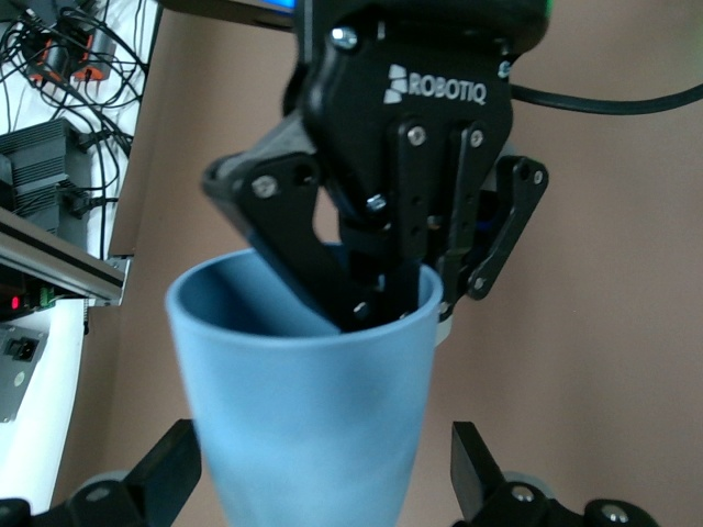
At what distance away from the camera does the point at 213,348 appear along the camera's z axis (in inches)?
4.28

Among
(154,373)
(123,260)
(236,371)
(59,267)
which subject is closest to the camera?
(236,371)

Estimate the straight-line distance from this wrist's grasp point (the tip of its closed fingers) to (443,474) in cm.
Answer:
36.3

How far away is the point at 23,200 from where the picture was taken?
1.958 feet

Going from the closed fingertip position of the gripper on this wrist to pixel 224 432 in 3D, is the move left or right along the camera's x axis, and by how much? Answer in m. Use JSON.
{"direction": "left", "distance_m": 0.027}

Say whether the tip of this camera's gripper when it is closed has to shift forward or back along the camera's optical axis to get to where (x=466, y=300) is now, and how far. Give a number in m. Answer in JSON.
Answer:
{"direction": "forward", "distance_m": 0.366}

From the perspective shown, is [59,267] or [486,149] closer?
[486,149]

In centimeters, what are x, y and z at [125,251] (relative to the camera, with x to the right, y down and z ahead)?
(-32.5, -2.3, 60.0)

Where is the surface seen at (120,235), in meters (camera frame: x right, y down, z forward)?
(-0.338, -0.047, 0.609)

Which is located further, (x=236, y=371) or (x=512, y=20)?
(x=512, y=20)

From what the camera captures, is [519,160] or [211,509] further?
[211,509]

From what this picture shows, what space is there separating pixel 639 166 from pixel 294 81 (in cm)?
59.2

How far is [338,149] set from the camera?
127mm

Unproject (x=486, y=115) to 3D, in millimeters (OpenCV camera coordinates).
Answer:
(46, -53, 147)

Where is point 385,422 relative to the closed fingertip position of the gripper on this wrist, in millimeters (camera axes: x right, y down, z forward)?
(19, -17, -40)

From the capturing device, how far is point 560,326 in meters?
0.508

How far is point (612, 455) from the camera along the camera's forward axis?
1.501 ft

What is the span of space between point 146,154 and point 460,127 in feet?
2.074

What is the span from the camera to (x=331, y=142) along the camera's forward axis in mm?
126

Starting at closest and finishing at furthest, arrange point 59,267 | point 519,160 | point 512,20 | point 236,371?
1. point 236,371
2. point 512,20
3. point 519,160
4. point 59,267

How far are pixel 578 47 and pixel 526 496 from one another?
2.278 feet

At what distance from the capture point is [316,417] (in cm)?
11.4

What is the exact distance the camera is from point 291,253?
0.126 metres

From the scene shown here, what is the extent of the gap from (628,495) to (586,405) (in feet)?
0.310

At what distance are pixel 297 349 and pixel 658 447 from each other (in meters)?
0.520

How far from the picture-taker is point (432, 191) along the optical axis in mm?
146

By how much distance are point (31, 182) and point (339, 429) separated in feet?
2.266
